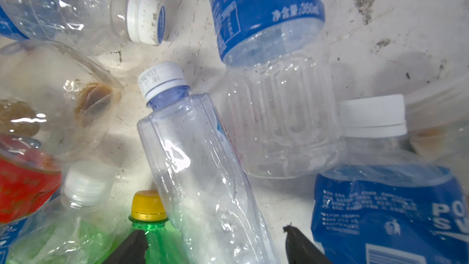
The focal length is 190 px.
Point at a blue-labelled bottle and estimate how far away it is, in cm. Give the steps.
Location: (204, 189)
Opposite edges: (164, 207), (244, 174)
Size in the image = √((244 - 164)² + (207 - 174)²) = 87 px
Real size ≈ 5.6 cm
Distance = focal length · real size / size in the image = 190 · 5.6 / 87 = 12.2 cm
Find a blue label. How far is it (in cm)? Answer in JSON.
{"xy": [255, 0], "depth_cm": 9.3}
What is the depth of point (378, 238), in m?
0.097
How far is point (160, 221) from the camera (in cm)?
14.4
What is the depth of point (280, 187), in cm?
15.3
